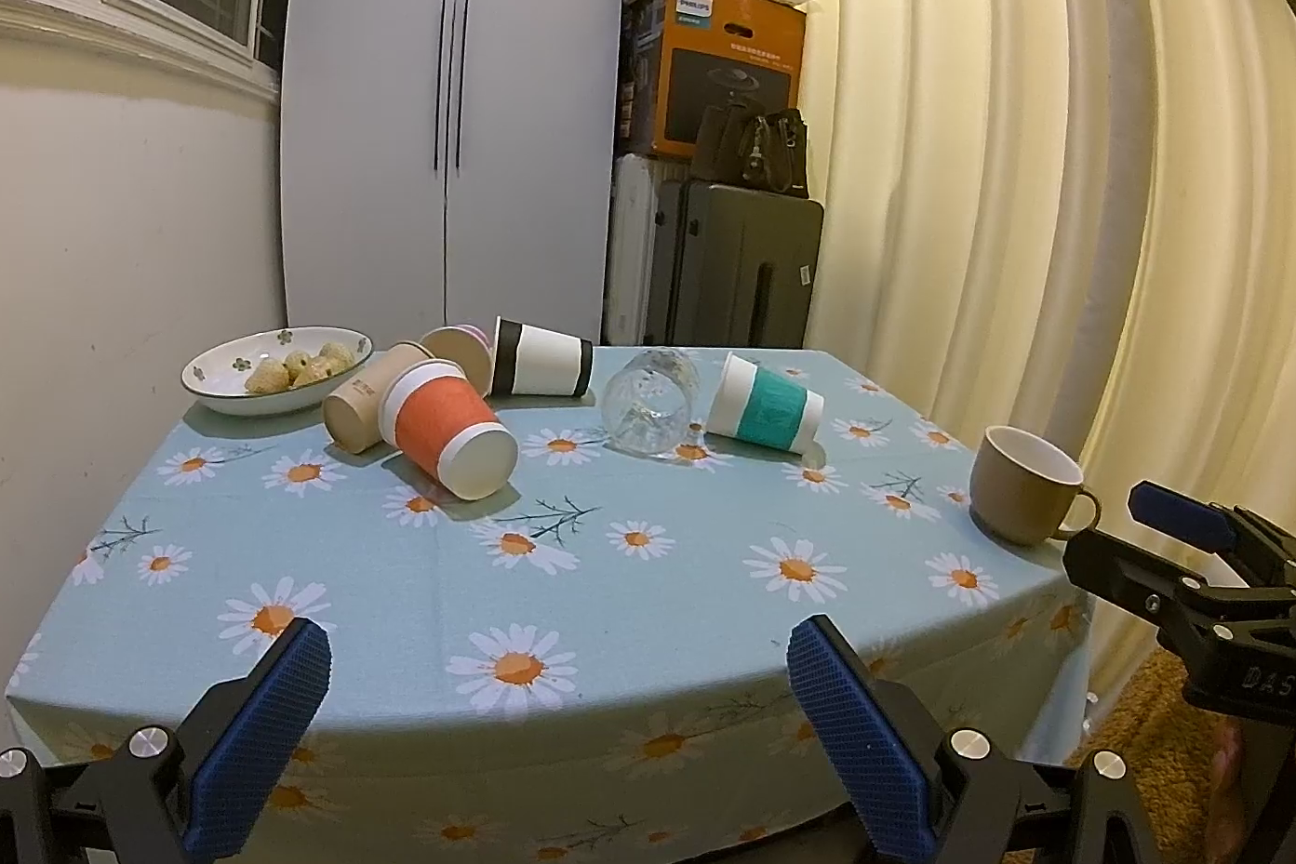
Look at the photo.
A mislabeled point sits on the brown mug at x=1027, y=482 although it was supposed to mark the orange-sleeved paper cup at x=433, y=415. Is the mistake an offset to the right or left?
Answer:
right
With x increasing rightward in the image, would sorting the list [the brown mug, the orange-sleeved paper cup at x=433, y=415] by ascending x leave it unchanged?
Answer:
no
